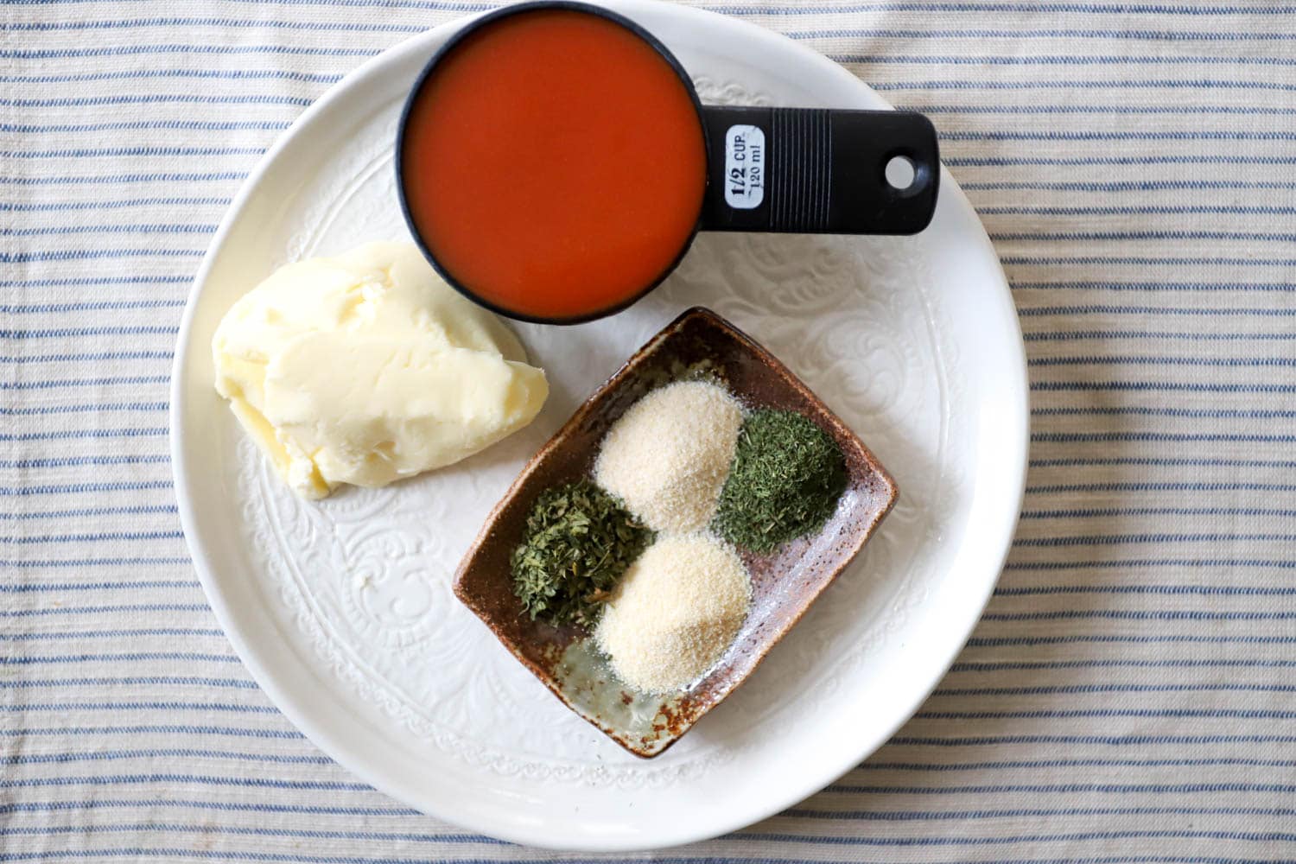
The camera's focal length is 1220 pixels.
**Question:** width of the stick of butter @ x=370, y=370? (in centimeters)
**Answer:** around 6.1cm

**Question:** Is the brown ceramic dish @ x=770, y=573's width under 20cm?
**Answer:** yes

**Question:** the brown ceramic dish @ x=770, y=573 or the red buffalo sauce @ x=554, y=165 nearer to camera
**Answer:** the red buffalo sauce

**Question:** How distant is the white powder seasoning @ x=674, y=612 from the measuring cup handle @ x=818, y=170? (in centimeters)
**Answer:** around 11.7cm

